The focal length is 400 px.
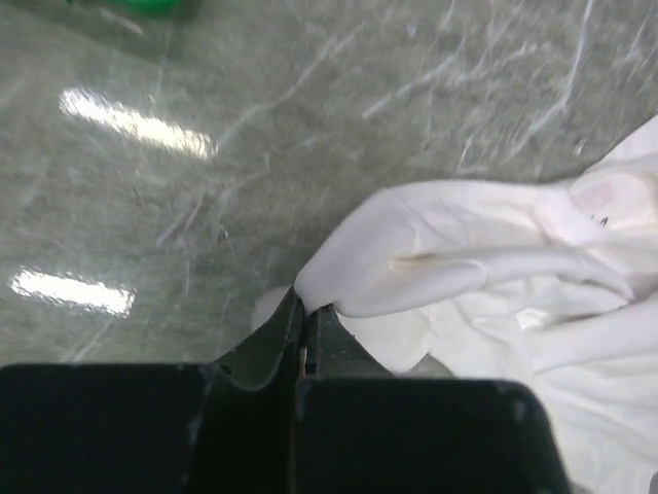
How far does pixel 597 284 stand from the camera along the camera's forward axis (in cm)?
33.5

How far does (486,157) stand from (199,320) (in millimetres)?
233

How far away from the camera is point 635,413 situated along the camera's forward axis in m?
0.385

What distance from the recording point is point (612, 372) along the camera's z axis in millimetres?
355

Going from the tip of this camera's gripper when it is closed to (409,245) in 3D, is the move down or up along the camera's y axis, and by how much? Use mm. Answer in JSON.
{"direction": "up", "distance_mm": 20}

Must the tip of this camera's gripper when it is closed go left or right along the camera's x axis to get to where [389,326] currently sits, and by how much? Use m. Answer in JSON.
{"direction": "right", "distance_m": 0.048}

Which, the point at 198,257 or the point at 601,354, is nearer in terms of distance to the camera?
the point at 198,257

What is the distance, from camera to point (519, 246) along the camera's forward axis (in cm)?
30.8

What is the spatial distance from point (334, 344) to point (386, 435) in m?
0.062

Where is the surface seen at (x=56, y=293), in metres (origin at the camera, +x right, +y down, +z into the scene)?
(-0.147, 0.024, 0.216)

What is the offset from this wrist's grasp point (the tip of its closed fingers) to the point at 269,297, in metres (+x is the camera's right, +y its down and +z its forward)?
(-0.031, 0.013, 0.108)

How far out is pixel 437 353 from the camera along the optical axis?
300mm

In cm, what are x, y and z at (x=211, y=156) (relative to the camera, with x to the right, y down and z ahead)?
(-6.7, -5.4, 23.3)

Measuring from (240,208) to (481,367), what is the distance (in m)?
0.221

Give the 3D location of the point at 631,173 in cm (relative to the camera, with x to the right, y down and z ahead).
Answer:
(25.8, -6.4, 33.7)

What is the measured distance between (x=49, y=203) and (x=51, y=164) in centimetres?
2.0

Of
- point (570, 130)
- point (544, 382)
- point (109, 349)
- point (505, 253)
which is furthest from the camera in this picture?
point (544, 382)

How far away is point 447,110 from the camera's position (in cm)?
28.2

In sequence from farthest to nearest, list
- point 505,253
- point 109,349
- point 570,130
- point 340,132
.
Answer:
point 570,130 > point 505,253 > point 340,132 > point 109,349

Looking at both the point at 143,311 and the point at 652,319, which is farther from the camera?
the point at 652,319

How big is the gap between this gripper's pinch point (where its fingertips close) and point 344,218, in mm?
125

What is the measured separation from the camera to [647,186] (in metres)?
0.341

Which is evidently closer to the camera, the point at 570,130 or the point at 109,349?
the point at 109,349

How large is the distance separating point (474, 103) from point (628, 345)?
0.241 m

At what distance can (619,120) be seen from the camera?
341 mm

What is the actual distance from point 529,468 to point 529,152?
1.085ft

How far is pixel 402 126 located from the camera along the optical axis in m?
0.272
